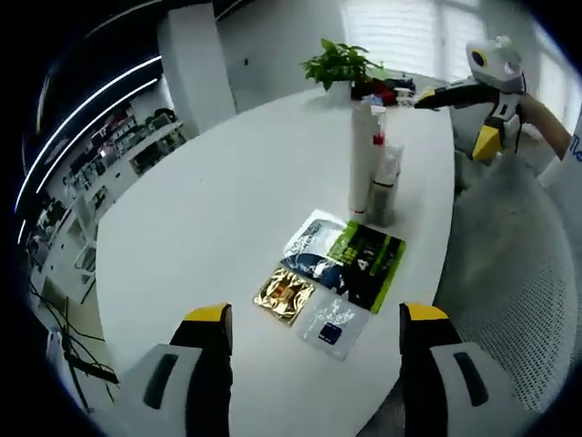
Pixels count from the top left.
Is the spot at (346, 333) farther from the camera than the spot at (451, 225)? no
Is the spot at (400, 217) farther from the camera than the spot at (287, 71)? no
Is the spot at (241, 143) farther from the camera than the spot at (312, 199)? yes
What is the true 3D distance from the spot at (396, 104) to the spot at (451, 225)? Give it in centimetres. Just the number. 86.6
